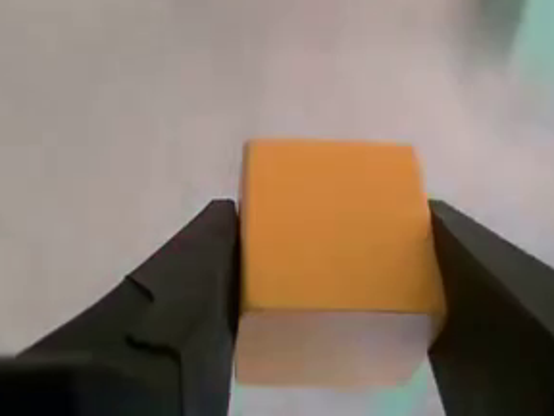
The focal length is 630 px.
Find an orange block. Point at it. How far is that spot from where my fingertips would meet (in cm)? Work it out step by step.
Where the fingertips would meet: at (330, 228), depth ~ 10.9 cm
Orange block: at (343, 293), depth ~ 8.9 cm
Ahead = object depth - fingertip depth = 8.9 - 10.9 = -2.0 cm
Right of the fingertips ~ 0.0 cm
Down from the fingertips ~ 0.6 cm
Straight-line distance = sqrt(ahead**2 + right**2 + down**2) = sqrt((-2.0)**2 + 0.0**2 + 0.6**2) = 2.1 cm
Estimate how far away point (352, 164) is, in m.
0.104
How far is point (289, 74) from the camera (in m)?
0.214
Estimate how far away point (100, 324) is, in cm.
6.3
